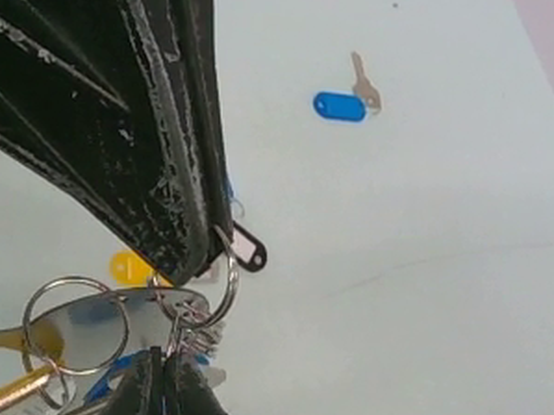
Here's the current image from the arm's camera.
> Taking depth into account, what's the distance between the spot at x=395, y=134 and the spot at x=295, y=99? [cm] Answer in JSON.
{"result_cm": 9.2}
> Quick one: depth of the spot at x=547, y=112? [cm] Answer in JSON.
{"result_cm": 72.5}
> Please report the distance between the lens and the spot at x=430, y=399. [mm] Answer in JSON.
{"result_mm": 502}
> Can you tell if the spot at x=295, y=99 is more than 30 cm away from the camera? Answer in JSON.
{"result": true}
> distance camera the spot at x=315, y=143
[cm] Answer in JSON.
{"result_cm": 55.5}
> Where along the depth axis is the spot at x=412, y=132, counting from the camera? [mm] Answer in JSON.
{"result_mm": 617}
